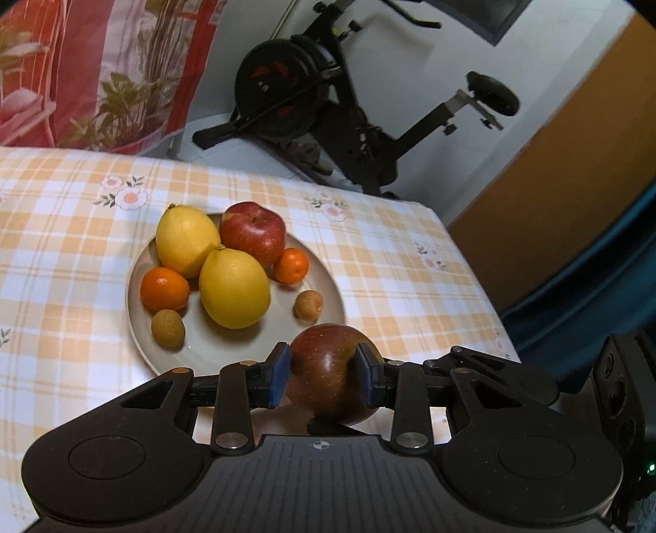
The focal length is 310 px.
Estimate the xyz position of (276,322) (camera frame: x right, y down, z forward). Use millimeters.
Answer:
(-40, 41, 277)

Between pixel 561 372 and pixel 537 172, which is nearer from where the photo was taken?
pixel 561 372

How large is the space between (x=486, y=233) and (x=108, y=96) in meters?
1.017

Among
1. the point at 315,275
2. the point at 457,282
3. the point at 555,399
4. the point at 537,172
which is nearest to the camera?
the point at 555,399

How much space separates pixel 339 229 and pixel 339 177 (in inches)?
43.89

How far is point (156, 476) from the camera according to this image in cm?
4.4

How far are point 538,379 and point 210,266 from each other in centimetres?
25.0

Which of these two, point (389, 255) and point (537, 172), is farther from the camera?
point (537, 172)

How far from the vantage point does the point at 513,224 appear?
698mm

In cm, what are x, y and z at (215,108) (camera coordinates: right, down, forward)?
(-52.3, -84.0, 128.8)

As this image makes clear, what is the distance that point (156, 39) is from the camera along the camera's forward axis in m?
0.473

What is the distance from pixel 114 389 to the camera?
17.9cm

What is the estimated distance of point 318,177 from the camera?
135.5 cm

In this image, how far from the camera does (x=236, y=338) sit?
25.0cm

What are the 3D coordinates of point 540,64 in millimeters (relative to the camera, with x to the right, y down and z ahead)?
(886, -860, 760)

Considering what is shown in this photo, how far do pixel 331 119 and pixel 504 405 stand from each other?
4.025ft

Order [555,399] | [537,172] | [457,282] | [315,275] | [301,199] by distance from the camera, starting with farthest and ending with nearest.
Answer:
[537,172] > [457,282] > [301,199] > [315,275] > [555,399]

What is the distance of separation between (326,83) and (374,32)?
0.402 meters

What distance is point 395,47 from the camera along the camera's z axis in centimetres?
102.2

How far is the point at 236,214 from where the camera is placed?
25.6cm

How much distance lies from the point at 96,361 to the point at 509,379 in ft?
0.976

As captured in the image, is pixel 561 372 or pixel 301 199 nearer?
pixel 301 199

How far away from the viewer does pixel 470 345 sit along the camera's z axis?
0.389 m
